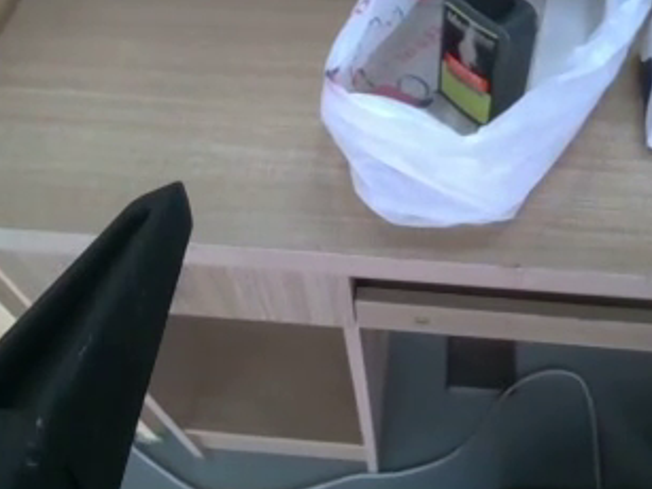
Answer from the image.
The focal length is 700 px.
Pixel column 610, row 230 sits 0.46 meters from the camera.
The distance between the lens and pixel column 616, row 432 is 1.06 meters.
Along the camera's viewing axis, pixel column 376, row 128 is 0.42 meters out.
